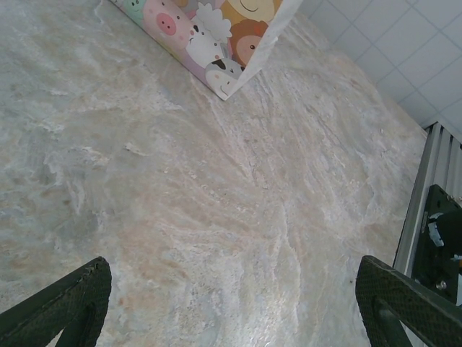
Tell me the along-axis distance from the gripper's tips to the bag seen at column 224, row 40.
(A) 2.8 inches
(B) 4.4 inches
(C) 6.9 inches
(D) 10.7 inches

D

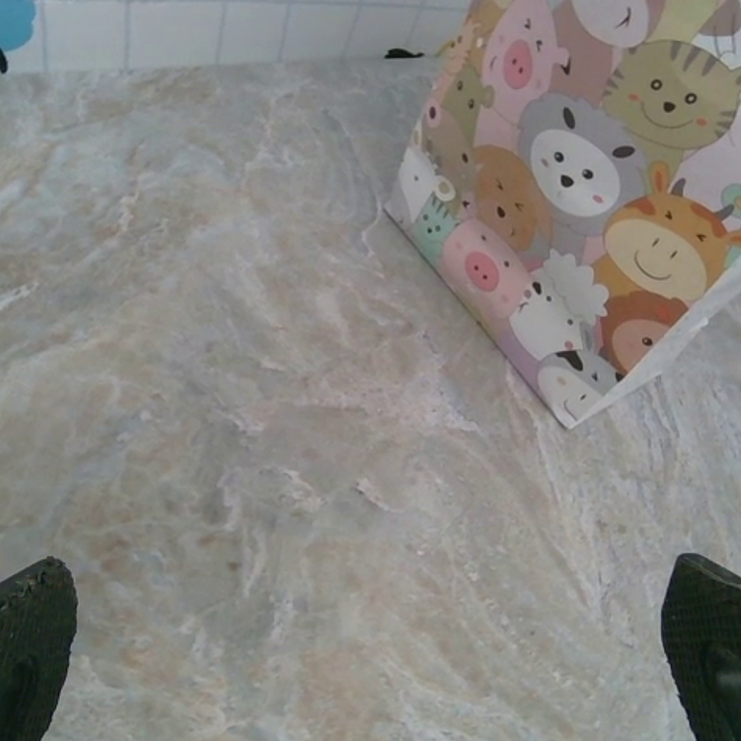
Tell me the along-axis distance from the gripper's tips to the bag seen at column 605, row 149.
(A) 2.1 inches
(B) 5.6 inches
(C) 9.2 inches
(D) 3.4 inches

C

